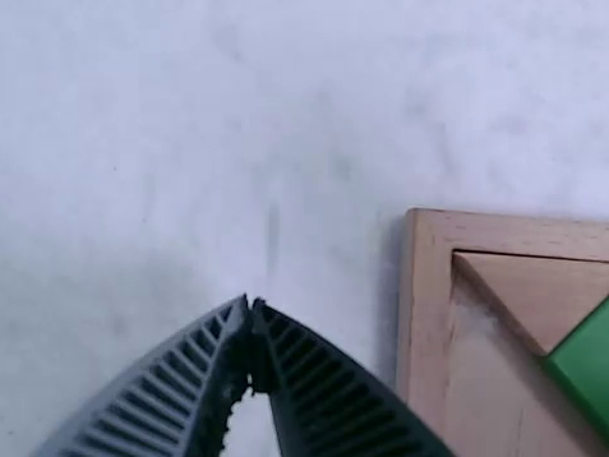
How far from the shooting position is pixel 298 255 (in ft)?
0.48

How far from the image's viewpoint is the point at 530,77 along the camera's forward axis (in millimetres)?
158

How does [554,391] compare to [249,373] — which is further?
[554,391]

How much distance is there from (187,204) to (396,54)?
0.222 ft

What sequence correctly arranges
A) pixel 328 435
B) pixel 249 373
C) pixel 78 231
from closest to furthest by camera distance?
1. pixel 328 435
2. pixel 249 373
3. pixel 78 231

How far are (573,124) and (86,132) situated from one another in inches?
5.03

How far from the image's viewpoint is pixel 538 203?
156 mm

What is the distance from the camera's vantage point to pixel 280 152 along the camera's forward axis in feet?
0.48

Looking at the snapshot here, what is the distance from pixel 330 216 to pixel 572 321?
2.53 inches

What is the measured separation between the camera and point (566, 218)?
0.515 feet

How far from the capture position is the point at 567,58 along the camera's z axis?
0.16m

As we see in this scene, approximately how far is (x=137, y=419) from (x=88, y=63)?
0.09m

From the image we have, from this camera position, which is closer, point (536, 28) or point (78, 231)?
point (78, 231)

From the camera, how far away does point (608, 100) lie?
0.528 ft

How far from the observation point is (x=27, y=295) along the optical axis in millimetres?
135

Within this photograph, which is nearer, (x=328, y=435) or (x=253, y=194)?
(x=328, y=435)

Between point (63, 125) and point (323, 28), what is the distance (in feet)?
0.23

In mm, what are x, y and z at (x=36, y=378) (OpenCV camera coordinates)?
(-63, 35, 135)

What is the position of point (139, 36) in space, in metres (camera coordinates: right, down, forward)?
(-0.041, -0.048, 0.143)

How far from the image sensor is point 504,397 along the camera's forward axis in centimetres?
14.9

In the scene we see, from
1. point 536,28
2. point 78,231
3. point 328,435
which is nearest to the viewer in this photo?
point 328,435

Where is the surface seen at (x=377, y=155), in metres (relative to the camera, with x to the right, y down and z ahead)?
(0.019, -0.019, 0.150)

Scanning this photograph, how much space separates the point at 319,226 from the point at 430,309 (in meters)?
0.03
